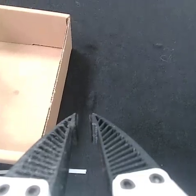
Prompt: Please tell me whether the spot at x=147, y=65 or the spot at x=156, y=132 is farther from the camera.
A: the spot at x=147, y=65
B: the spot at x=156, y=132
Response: A

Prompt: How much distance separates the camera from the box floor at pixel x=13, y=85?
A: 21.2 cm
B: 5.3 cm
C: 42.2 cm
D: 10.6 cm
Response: A

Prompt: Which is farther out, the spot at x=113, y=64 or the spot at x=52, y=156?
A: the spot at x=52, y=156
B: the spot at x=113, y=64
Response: B

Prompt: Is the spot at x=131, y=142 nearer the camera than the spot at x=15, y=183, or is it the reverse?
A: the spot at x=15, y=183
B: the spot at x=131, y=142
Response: A

